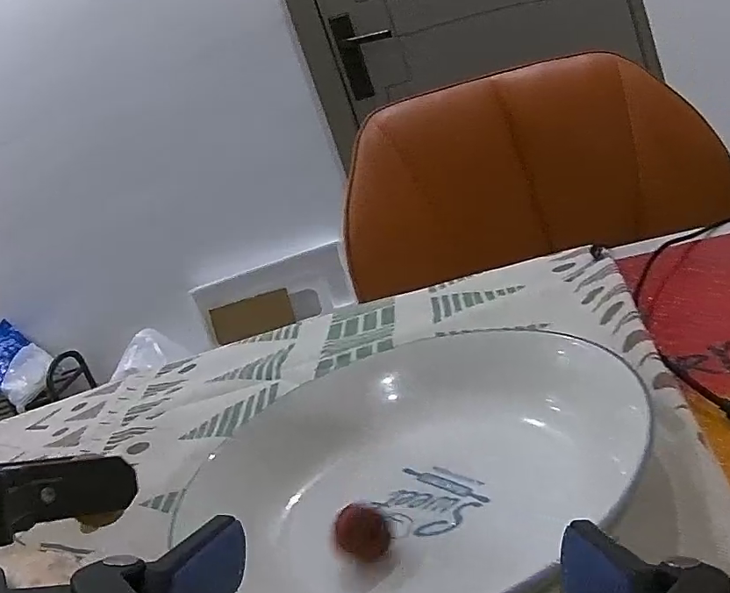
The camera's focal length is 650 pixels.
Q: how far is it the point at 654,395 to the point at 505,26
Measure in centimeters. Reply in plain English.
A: About 149.8 centimeters.
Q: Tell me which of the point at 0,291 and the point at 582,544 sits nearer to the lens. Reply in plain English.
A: The point at 582,544 is the nearer one.
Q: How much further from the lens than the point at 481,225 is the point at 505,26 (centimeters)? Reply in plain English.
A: 78.5 centimeters.
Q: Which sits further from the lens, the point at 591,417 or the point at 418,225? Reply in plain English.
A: The point at 418,225 is the farther one.
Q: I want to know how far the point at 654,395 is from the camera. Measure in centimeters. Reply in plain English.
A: Its depth is about 26.3 centimeters.
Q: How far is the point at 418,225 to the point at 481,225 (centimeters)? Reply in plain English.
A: They're about 8.0 centimeters apart.
